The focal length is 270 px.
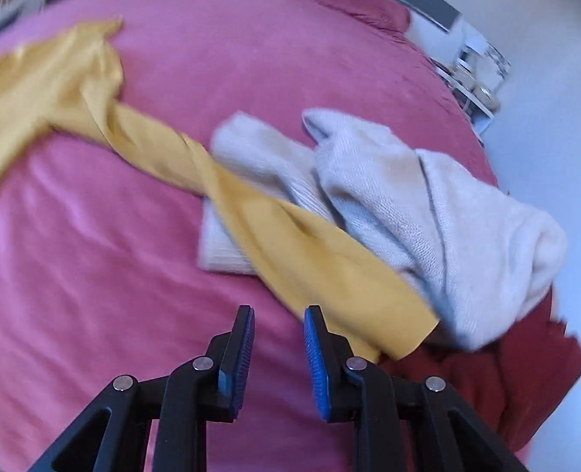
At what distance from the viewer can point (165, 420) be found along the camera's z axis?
1.97 inches

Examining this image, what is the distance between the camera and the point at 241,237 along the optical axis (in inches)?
6.41

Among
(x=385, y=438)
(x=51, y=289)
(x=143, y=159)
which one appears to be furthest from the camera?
(x=143, y=159)

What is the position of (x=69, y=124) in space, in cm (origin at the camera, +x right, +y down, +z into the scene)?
(-21.0, -11.1, 17.1)

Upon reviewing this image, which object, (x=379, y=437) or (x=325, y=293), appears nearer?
(x=379, y=437)

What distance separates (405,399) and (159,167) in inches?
8.23

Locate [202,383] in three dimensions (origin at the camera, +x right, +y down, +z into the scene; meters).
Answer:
(-0.026, 0.045, 0.068)

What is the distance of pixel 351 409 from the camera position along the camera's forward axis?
0.06 metres

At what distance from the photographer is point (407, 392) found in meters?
0.07

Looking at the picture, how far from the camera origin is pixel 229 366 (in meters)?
0.07

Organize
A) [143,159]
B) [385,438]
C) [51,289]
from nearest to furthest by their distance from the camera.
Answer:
[385,438] < [51,289] < [143,159]

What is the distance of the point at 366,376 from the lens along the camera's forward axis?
72 mm

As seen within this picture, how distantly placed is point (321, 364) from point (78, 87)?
1.129ft

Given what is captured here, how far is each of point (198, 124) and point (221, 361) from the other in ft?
0.67

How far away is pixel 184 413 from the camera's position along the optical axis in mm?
54

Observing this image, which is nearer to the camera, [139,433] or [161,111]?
[139,433]

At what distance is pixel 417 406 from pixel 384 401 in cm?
1.6

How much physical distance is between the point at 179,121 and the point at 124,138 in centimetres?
5.2

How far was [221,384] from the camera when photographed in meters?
0.07

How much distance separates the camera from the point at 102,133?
177mm

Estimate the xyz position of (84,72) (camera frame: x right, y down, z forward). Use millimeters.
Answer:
(-246, -205, 202)

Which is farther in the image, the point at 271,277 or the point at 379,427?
the point at 271,277

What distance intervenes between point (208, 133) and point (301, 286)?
155mm
